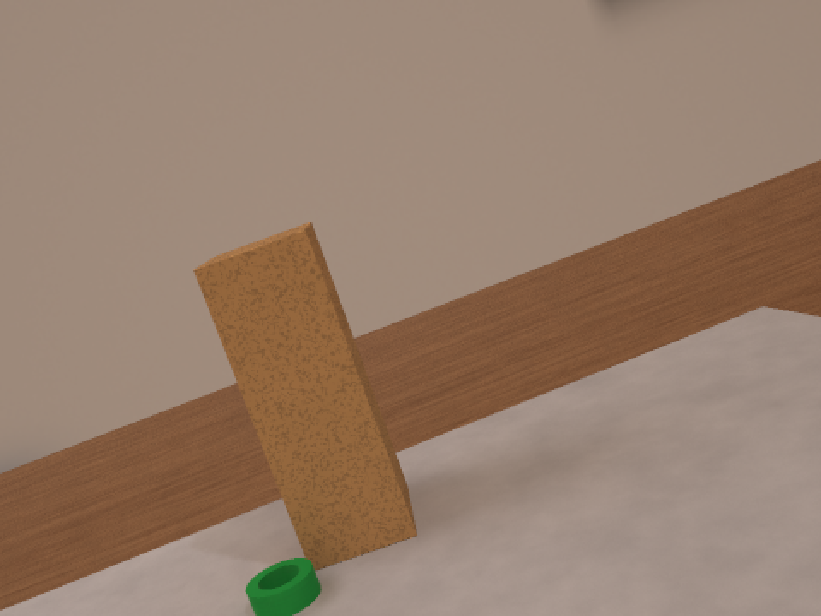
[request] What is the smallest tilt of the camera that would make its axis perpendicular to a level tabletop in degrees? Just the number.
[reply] 80
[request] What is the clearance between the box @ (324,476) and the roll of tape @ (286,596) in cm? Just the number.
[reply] 1
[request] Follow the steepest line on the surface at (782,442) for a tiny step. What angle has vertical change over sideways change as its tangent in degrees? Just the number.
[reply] 0
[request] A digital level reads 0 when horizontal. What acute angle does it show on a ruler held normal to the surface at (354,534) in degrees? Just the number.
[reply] 0
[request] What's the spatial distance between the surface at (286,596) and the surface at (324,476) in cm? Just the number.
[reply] 9
